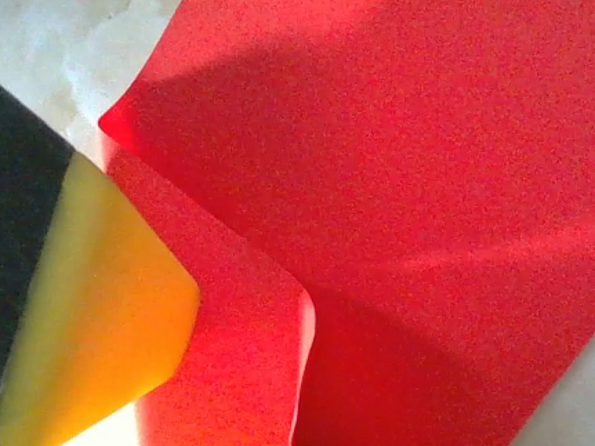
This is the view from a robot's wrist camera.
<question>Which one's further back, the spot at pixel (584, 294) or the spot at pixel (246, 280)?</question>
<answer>the spot at pixel (246, 280)</answer>
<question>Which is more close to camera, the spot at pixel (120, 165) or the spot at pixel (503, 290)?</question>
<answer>the spot at pixel (503, 290)</answer>
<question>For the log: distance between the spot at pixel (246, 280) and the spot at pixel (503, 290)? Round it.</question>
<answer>0.04 m</answer>
